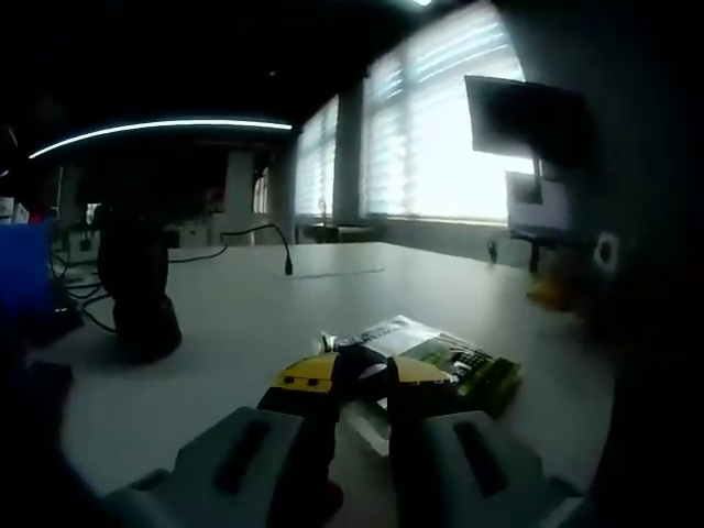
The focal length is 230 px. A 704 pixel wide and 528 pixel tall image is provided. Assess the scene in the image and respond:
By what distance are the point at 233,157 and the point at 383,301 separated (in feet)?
17.122

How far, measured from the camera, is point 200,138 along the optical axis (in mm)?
3410

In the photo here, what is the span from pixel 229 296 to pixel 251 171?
5078mm

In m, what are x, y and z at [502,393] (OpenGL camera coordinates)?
(0.107, -0.104, -0.125)

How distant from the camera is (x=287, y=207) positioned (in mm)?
4589

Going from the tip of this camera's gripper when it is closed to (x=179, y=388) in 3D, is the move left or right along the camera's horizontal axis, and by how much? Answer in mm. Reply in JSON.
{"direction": "left", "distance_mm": 140}

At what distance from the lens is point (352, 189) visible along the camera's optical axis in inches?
96.23

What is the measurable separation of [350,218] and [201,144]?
3.827 metres

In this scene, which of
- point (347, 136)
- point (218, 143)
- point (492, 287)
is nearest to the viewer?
point (492, 287)

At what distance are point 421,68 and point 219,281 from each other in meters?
2.224

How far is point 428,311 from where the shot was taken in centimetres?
32.9

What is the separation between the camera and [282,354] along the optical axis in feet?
0.670

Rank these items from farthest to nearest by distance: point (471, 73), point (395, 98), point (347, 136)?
1. point (347, 136)
2. point (395, 98)
3. point (471, 73)

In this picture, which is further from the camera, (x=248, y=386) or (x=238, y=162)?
(x=238, y=162)

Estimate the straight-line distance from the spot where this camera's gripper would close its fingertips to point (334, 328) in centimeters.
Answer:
15.4

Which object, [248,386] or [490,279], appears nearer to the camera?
[248,386]

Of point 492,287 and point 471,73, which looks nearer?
point 492,287

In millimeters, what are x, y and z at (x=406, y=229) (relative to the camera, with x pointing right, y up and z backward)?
(370, 187, -1768)

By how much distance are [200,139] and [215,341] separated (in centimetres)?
501.0

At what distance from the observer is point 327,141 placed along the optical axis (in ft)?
10.004

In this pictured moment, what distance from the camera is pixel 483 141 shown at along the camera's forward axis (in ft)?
2.400

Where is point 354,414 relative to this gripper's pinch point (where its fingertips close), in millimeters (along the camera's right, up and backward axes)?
(0, -60, -8)

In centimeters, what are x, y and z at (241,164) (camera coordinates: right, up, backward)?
(-256.2, 195.0, -437.7)

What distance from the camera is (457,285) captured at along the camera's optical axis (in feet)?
1.559

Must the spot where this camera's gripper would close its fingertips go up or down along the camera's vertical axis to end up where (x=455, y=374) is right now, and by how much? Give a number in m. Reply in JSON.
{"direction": "down", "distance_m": 0.045}

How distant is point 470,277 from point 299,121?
4365mm

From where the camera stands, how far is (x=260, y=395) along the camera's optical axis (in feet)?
0.463
